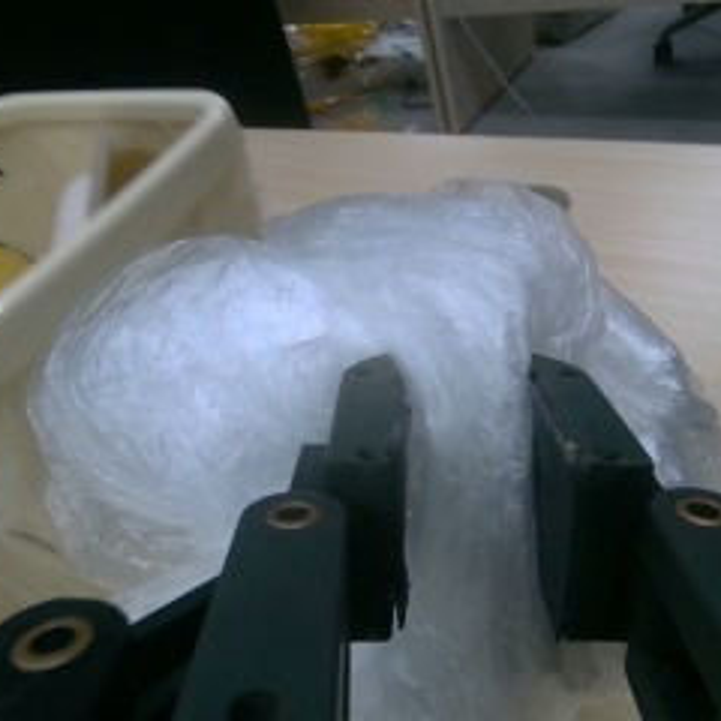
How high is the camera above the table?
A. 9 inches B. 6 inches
A. 9 inches
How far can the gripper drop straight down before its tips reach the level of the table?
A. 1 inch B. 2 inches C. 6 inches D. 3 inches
C. 6 inches
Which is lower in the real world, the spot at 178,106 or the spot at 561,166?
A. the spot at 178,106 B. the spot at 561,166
B. the spot at 561,166
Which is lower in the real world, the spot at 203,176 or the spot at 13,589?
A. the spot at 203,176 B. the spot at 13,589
B. the spot at 13,589
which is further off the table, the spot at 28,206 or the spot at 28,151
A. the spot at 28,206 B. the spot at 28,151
B. the spot at 28,151
